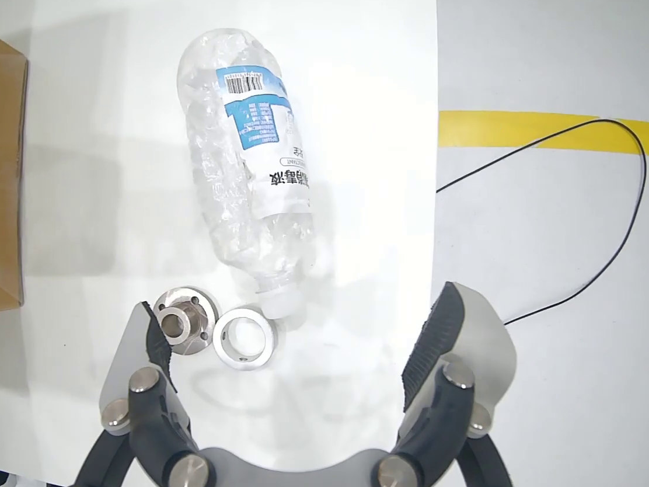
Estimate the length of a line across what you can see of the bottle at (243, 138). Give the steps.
Physical size ≈ 19.2 cm
Opposite edges: (223, 29), (277, 318)
Size in the image = √((277 - 223)² + (318 - 29)²) = 294 px
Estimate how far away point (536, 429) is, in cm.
79.4
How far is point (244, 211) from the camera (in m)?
0.182
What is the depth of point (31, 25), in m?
0.235
